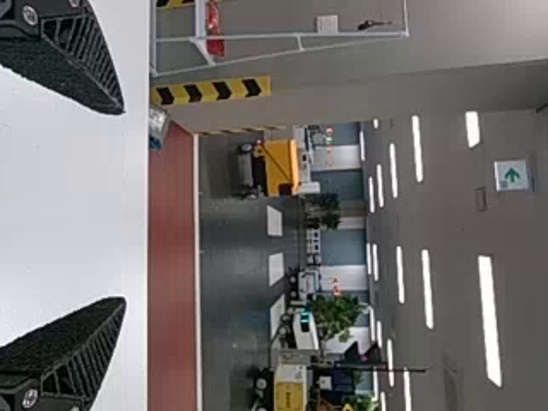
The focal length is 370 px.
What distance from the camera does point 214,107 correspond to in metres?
2.51

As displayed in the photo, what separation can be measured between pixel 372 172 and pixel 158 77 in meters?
8.89

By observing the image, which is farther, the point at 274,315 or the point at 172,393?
the point at 274,315

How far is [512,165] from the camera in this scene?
2827mm

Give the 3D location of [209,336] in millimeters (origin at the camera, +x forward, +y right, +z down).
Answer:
(3425, -596, 1209)

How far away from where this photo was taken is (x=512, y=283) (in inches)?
127.29

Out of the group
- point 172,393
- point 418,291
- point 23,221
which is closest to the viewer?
point 23,221

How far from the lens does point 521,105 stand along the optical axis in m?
2.62

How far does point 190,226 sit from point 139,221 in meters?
2.56

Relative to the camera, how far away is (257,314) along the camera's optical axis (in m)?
5.47

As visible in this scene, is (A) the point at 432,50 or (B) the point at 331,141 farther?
(B) the point at 331,141

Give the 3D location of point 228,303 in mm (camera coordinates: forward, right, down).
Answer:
(4060, -500, 1075)

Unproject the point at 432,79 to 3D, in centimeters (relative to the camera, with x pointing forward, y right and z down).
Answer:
(220.1, 93.8, -74.8)

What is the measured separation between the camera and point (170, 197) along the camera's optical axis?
272.9cm

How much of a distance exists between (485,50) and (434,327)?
4851 millimetres

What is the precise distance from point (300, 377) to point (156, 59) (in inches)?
168.32

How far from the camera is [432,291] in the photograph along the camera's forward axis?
19.261ft

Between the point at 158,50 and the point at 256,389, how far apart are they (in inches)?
176.45

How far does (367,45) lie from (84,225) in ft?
6.85

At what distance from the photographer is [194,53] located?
230.2 cm

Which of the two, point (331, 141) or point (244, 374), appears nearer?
point (244, 374)

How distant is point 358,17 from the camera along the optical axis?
2181mm

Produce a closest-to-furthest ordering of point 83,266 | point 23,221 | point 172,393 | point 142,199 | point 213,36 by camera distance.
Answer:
point 23,221, point 83,266, point 142,199, point 213,36, point 172,393
